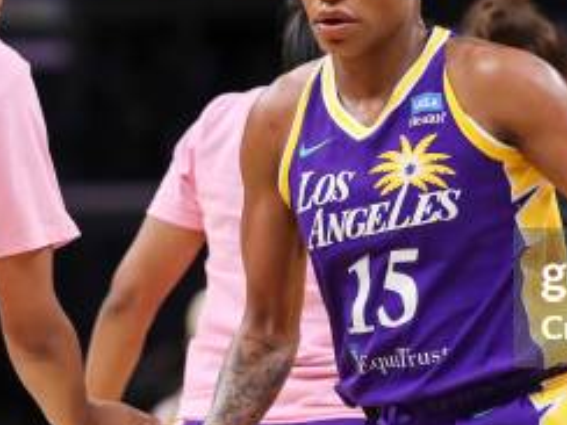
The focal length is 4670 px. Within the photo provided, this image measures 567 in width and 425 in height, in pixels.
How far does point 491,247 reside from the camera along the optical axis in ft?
29.2

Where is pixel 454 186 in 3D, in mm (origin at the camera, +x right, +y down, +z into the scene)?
(324, -48, 8863)

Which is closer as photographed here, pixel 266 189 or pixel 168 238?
pixel 266 189

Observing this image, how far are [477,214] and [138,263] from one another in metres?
2.67

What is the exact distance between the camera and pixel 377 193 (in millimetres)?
8921

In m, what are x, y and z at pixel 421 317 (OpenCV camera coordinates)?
(0.26, 0.20, 8.85)

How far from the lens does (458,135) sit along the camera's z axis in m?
8.90

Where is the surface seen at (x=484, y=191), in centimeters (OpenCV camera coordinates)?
(38, -4, 890)

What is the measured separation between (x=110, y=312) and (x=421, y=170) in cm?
266

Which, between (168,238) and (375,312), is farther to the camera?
(168,238)

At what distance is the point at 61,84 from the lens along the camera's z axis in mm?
32844

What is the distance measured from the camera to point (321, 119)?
30.5 feet

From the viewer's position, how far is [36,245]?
828 centimetres

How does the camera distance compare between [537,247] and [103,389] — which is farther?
[103,389]

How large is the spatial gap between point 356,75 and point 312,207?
0.33 m

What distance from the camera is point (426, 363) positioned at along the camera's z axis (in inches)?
347

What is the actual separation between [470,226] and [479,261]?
73 millimetres

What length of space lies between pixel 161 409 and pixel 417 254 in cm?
1056

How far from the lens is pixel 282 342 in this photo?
963 cm

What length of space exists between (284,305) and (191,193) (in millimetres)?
1659

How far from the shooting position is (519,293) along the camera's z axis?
8.87 m
